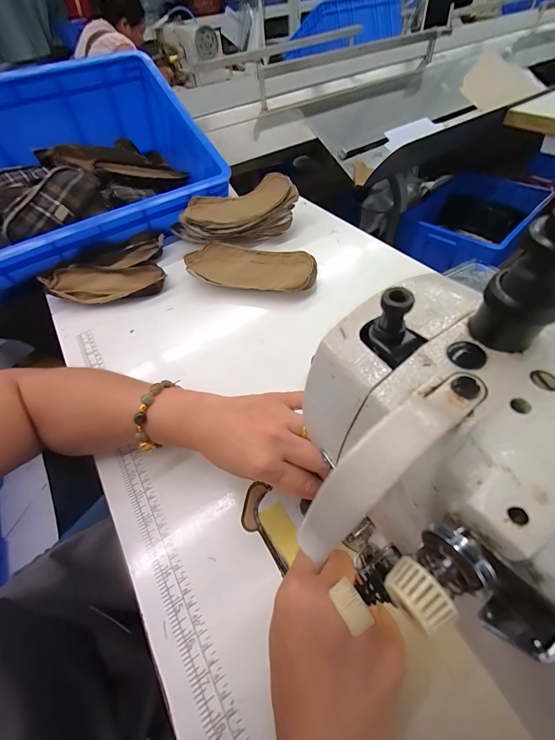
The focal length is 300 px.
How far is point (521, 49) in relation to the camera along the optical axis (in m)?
1.288

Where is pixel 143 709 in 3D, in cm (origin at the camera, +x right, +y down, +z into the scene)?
(-13.4, 34.1, 29.7)

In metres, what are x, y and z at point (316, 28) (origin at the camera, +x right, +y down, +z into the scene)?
(0.170, -1.468, 1.272)

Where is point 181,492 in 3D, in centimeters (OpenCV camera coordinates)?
(-9.6, 12.3, 29.7)

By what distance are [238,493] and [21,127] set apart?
83.3 centimetres

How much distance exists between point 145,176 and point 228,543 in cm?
71.7

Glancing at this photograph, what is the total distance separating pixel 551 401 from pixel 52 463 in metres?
0.847

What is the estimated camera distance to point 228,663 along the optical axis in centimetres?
21.9

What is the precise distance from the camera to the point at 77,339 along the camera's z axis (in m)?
0.439

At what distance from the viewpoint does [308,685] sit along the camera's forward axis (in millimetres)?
160

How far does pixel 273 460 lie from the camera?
9.01 inches

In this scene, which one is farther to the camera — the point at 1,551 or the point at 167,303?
the point at 1,551

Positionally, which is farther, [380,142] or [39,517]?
[380,142]

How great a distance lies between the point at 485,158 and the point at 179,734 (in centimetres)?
236.2

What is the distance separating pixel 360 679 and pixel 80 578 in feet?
1.268

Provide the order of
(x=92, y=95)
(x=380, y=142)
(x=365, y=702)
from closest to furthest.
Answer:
(x=365, y=702) → (x=92, y=95) → (x=380, y=142)

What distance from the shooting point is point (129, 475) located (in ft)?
1.018

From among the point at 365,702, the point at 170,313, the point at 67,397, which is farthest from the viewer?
the point at 170,313

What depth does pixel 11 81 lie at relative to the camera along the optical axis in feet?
1.771

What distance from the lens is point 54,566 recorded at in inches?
15.51

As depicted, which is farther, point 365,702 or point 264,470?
point 264,470

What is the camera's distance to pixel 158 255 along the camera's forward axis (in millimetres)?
540

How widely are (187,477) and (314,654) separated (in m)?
0.187
